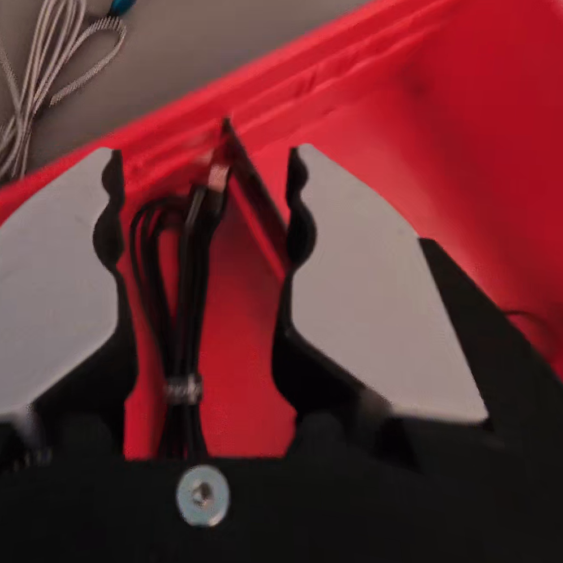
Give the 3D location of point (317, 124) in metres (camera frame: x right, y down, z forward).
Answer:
(0.021, -0.099, 0.276)

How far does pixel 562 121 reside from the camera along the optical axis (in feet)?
0.733

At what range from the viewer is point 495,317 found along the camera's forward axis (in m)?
0.085

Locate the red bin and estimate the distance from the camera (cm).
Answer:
(490, 164), 27.6 cm

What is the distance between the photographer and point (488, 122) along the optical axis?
25.8 cm

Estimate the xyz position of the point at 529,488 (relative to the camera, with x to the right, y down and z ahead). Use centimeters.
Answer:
(2.8, 2.3, 6.6)

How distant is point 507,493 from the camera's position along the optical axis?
0.066 metres

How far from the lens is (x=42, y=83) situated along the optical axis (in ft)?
0.779

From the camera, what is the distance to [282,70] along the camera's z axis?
0.180 m

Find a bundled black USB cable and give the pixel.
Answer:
(184, 281)

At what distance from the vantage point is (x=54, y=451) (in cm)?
6.9

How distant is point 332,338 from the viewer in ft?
0.256

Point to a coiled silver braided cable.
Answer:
(43, 82)
